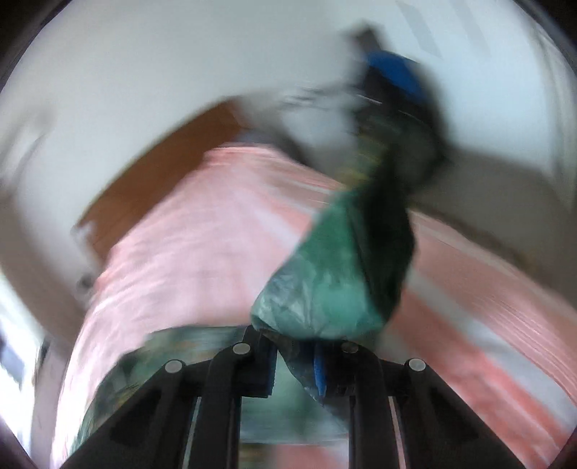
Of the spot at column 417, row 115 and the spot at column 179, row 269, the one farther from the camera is the spot at column 417, row 115.
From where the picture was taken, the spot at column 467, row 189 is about 40.0 in away.
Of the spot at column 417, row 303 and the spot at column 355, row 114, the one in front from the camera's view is the spot at column 417, row 303.
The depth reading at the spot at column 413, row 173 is 45.8 in.
